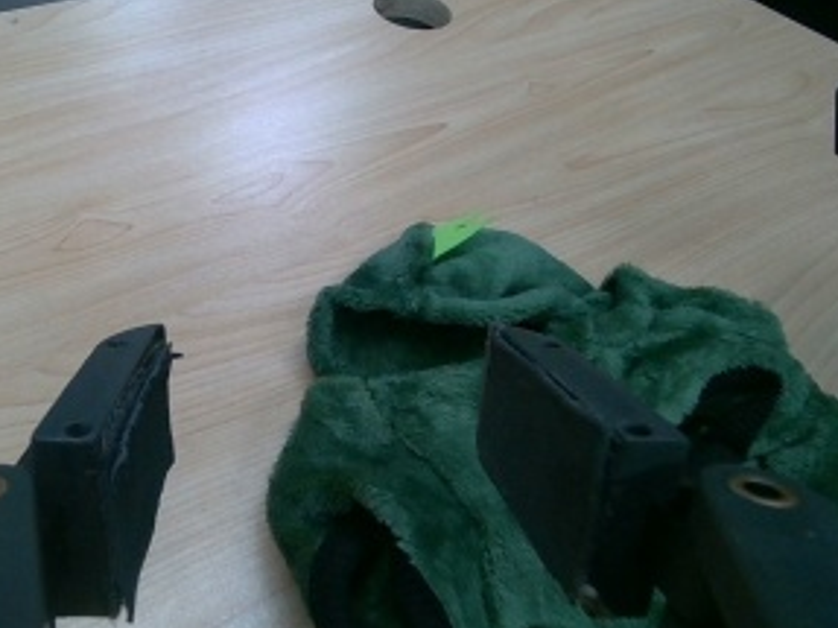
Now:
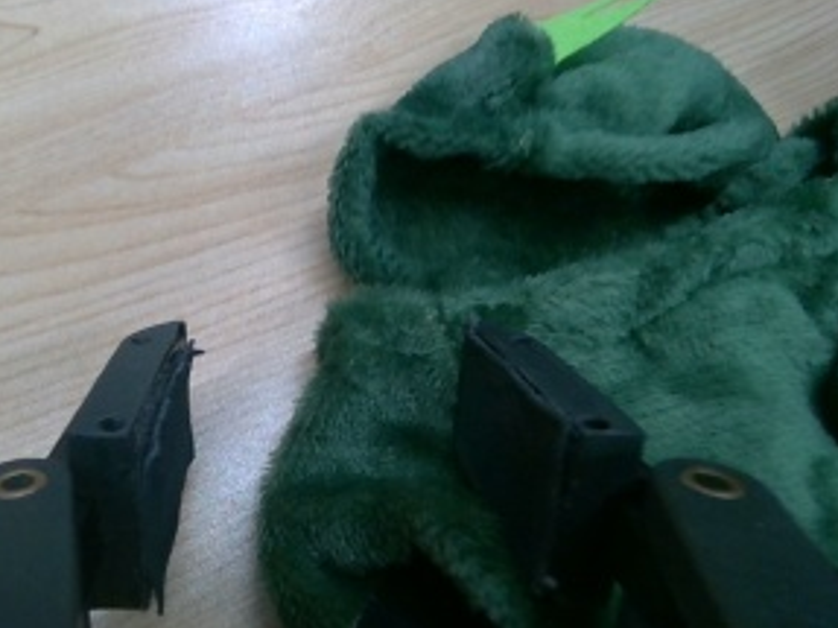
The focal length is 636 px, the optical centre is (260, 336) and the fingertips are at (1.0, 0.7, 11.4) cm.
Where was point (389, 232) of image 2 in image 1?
[345, 352]
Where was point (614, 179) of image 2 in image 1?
[466, 325]
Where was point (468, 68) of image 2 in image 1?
[389, 257]
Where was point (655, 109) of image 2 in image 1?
[490, 285]
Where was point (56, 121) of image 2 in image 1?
[144, 281]
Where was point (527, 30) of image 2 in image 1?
[422, 237]
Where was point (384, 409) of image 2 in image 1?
[335, 433]
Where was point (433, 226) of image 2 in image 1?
[373, 349]
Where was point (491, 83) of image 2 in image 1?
[398, 269]
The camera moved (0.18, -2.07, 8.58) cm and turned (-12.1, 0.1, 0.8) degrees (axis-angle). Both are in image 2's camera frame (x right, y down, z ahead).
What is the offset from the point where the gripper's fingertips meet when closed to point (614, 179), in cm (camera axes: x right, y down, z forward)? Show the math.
Match in image 1: (466, 325)
Lens distortion: small
With the camera's turn undone = (466, 325) rotated by (12.1, -0.1, -0.8) degrees = (469, 185)
Shift in x = 469 - 614 = -145 px
Pixels from centre = 469 - 260 = 209 px
Depth = (focal length · move right - pixels from centre · move ahead) / shift = (636 · 0.18 - 209 · 8.58) / (-145) = (114.48 - 1793.22) / (-145) = -1678.74 / (-145) = 11.6 cm
Right of the camera = (x - centre x) · depth / focal length = (614 - 260) · 11.6 / 636 = 6.5 cm
Down from the camera = (y - centre y) · depth / focal length = (179 - 336) · 11.6 / 636 = -2.9 cm
From the fingertips = (right, down, depth) - fingertips = (6.5, -2.9, 11.6) - (1.0, 0.7, 11.4) = (5.5, -3.6, 0.2) cm
Would the fingertips close on that exact spot? no
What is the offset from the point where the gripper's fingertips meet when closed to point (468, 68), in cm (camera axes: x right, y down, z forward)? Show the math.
Match in image 1: (389, 257)
Lens distortion: small
With the camera's turn undone = (389, 257) rotated by (12.1, -0.1, -0.8) degrees = (392, 113)
Shift in x = 392 - 468 = -76 px
Pixels from centre = 392 - 260 = 132 px
Depth = (focal length · move right - pixels from centre · move ahead) / shift = (636 · 0.18 - 132 · 8.58) / (-76) = (114.48 - 1132.56) / (-76) = -1018.08 / (-76) = 13.4 cm
Right of the camera = (x - centre x) · depth / focal length = (468 - 260) · 13.4 / 636 = 4.4 cm
Down from the camera = (y - centre y) · depth / focal length = (68 - 336) · 13.4 / 636 = -5.6 cm
From the fingertips = (right, down, depth) - fingertips = (4.4, -5.6, 13.4) - (1.0, 0.7, 11.4) = (3.4, -6.3, 2.0) cm
Would the fingertips close on that exact spot? no
